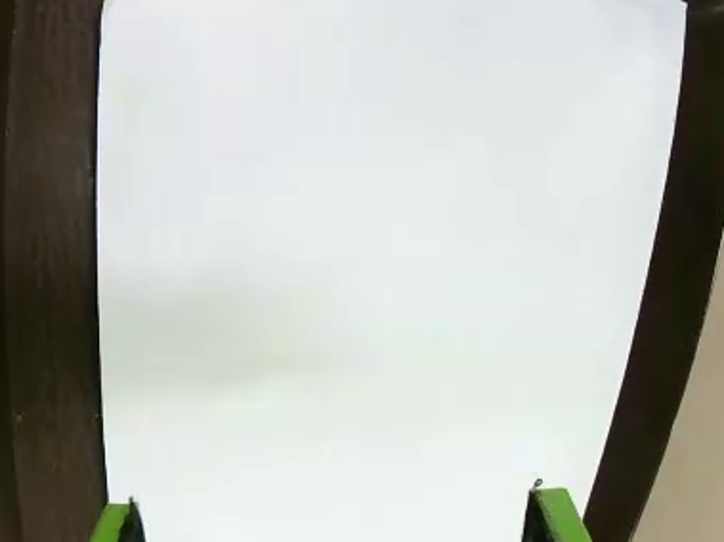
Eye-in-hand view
Of the spot at pixel column 96, row 140 and the white sheets at column 379, row 270, which is a longer way from the camera?
Answer: the white sheets at column 379, row 270
What's the distance to the spot at pixel column 88, row 485 from the camera position?
Answer: 194 millimeters
Depth to the spot at pixel column 92, row 130, please.
Answer: 168 millimeters
Calculate the distance from the spot at pixel column 14, row 170 to the spot at pixel column 88, row 485.
Answer: 99 millimeters
Depth to the spot at pixel column 384, row 464, please.
Answer: 248 millimeters
Find which of the spot at pixel column 14, row 170 and the spot at pixel column 703, row 136 lies farther from the camera.
Answer: the spot at pixel column 703, row 136
